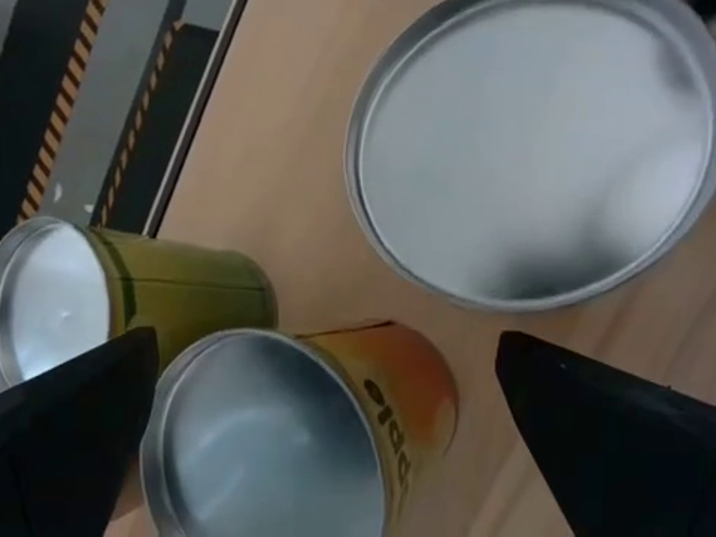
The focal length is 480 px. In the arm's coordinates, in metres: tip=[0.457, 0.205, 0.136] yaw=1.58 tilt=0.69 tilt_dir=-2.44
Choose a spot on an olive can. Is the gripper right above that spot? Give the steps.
Olive can: pixel (69, 299)
Where the gripper would land: (340, 357)
Gap right in the image ≈ -0.080 m
Gap up in the image ≈ 0.017 m
Image right, in the arm's axes = (cos(yaw), sin(yaw)) = (cos(1.58), sin(1.58)) = (-0.009, 1.000)
Image up, in the arm's axes = (-sin(yaw), cos(yaw)) = (-1.000, -0.009)
Move = gap right × image right + gap up × image up = -0.080 × (-0.009, 1.000) + 0.017 × (-1.000, -0.009) = (-0.016, -0.080) m
Goal = tip + move = (0.457, 0.205) + (-0.016, -0.080) = (0.441, 0.125) m
Length of the move = √((-0.016)² + (-0.080)²) = 0.082 m
Lined up (within 0.02 m)? 0.082 ≥ 0.02, so no
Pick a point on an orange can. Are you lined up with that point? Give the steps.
Orange can: pixel (293, 433)
Where the gripper would land: (340, 357)
Gap right in the image ≈ -0.009 m
Gap up in the image ≈ -0.017 m
Image right, in the arm's axes = (cos(yaw), sin(yaw)) = (cos(1.58), sin(1.58)) = (-0.009, 1.000)
Image up, in the arm's axes = (-sin(yaw), cos(yaw)) = (-1.000, -0.009)
Move = gap right × image right + gap up × image up = -0.009 × (-0.009, 1.000) + (-0.017) × (-1.000, -0.009) = (0.017, -0.009) m
Goal = tip + move = (0.457, 0.205) + (0.017, -0.009) = (0.474, 0.196) m
Length of the move = √(0.017² + (-0.009)²) = 0.019 m
Lined up (within 0.02 m)? 0.019 < 0.02, so yes
